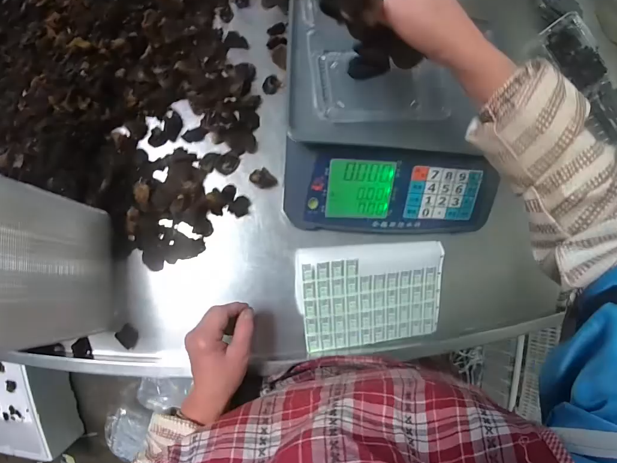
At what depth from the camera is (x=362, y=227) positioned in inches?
20.85

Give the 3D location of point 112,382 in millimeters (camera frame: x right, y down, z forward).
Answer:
(-727, 572, 1156)

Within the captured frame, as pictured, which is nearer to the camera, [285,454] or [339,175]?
[285,454]

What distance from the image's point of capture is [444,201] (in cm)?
51.2

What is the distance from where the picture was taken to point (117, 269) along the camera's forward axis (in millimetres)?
509

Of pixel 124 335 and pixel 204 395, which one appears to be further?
pixel 124 335

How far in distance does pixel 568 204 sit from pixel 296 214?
356 millimetres

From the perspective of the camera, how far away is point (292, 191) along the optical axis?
19.43 inches

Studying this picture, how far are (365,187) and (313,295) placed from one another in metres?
0.166

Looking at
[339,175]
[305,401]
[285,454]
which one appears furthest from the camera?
[339,175]

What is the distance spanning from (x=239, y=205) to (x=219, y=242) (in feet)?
2.886

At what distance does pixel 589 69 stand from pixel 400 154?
61.5 centimetres

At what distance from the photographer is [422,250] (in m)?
0.514

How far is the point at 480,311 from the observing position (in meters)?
0.767

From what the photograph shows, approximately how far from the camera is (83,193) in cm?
44.7

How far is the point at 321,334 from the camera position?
52.8 centimetres

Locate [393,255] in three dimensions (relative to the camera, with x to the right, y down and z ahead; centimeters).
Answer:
(12.0, 3.5, 51.1)

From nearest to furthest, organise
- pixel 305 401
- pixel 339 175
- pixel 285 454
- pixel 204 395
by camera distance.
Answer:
pixel 285 454 < pixel 305 401 < pixel 204 395 < pixel 339 175

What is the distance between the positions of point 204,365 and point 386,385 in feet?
0.673

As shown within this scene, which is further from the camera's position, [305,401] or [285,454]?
[305,401]

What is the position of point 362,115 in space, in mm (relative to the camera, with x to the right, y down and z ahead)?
(67, -143, 439)

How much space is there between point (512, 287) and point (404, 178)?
19.08 inches

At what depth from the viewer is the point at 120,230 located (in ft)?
1.624
